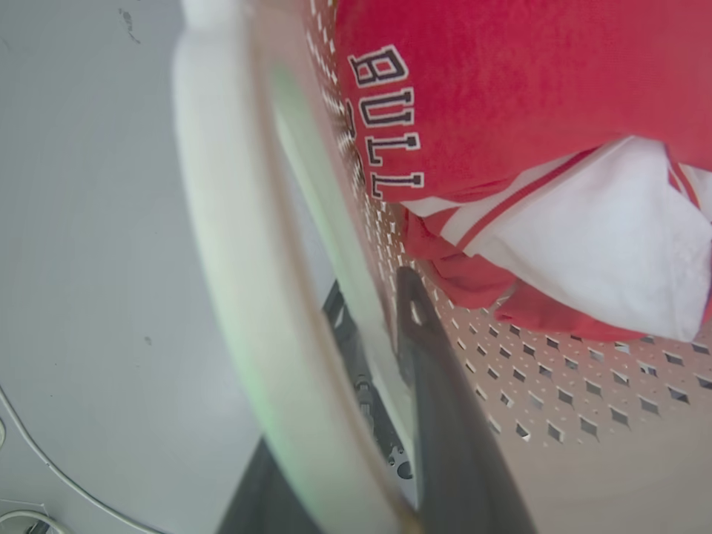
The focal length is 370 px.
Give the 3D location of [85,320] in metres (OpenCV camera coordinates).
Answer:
(-0.345, 0.068, 0.488)

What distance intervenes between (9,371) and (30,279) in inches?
5.83

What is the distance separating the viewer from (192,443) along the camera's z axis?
52.6cm

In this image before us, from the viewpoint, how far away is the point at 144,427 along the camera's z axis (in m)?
0.53

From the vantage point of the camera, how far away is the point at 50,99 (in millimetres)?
403

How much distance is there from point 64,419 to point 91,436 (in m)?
0.04

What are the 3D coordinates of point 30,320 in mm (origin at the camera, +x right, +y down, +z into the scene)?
(-425, 69, 497)

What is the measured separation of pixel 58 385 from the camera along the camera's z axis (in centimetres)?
51.9

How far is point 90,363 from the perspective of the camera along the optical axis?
50.7cm

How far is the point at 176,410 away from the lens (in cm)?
51.3

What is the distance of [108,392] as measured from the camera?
20.33 inches

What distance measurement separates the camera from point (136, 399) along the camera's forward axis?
515mm

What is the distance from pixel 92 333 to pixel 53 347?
0.07m

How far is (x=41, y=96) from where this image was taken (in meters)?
0.40

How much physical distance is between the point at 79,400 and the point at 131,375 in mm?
95

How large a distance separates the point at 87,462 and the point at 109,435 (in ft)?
0.21

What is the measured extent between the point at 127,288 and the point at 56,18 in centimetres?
30.1

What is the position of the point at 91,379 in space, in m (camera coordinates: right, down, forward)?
(-0.355, 0.152, 0.513)
